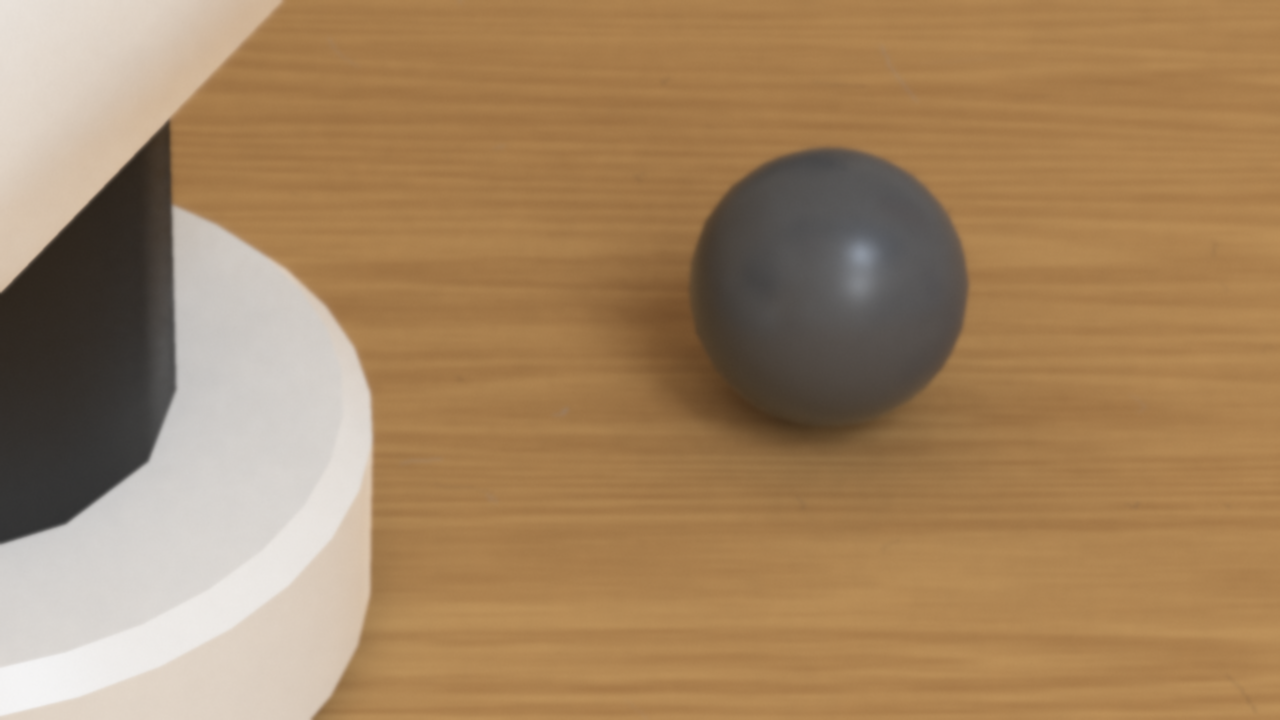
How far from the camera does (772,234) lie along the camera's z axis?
0.514m

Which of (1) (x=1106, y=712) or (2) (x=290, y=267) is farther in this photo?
(2) (x=290, y=267)

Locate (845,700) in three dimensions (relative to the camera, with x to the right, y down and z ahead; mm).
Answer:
(29, 48, 484)

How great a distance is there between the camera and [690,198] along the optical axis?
59.2 cm

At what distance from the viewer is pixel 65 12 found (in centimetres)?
38.3

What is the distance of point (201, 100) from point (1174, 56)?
0.179 m

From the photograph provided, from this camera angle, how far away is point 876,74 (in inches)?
24.83

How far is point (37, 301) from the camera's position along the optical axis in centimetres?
42.9

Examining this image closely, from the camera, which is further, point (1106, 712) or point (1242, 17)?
point (1242, 17)

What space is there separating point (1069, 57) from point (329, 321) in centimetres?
19.6

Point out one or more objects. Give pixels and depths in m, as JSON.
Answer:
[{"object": "ball", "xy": [828, 286], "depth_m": 0.510}]

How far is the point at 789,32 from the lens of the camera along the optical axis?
64.2 centimetres

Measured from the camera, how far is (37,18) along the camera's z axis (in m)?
0.378

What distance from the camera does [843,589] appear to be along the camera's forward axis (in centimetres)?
50.5

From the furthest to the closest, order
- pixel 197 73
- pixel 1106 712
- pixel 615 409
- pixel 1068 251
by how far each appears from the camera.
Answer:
pixel 1068 251
pixel 615 409
pixel 1106 712
pixel 197 73

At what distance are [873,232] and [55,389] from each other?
0.438 feet

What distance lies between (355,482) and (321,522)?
0.011 m

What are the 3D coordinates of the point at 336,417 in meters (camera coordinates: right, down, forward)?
(-0.041, 0.008, 0.473)
